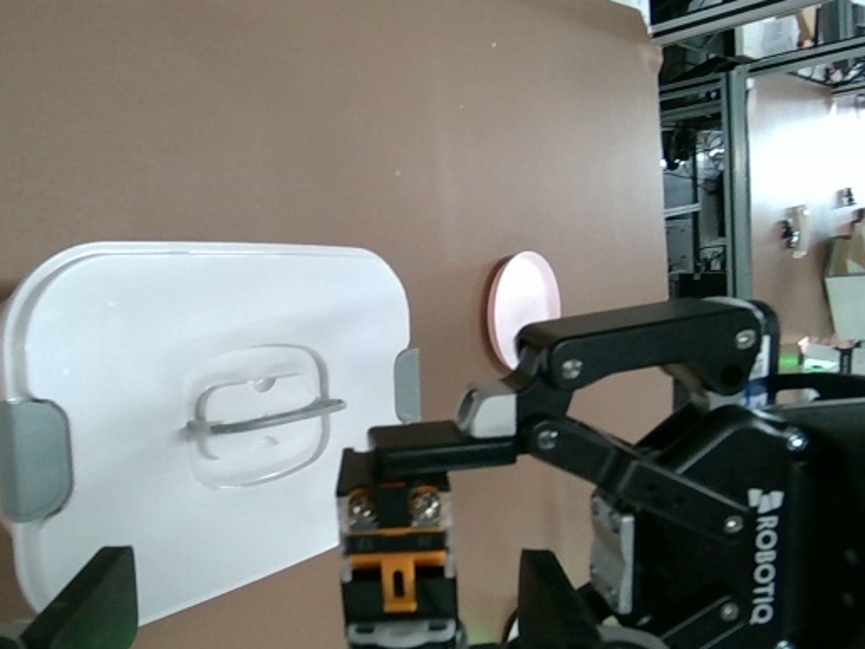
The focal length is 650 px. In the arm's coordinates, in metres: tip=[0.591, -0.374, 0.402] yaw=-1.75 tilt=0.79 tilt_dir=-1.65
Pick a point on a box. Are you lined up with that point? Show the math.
Box: at (163, 425)
Where the gripper would land if lowered vertically: (11, 457)
Gap right in the picture: about 0.089 m
Gap up in the picture: about 0.007 m
Picture right, in the arm's axes = (cos(yaw), sin(yaw)) = (cos(-1.75), sin(-1.75)) = (-0.178, -0.984)
Picture up, in the arm's axes = (-sin(yaw), cos(yaw)) = (0.984, -0.178)
Move = gap right * picture right + gap up * picture up = 0.089 * (-0.178, -0.984) + 0.007 * (0.984, -0.178) = (-0.009, -0.089) m
Goal = tip + move = (0.591, -0.374) + (-0.009, -0.089) = (0.582, -0.463) m
Length of the move = sqrt((-0.009)^2 + (-0.089)^2) = 0.089 m
Lined up (within 0.02 m)? 0.089 >= 0.02, so no
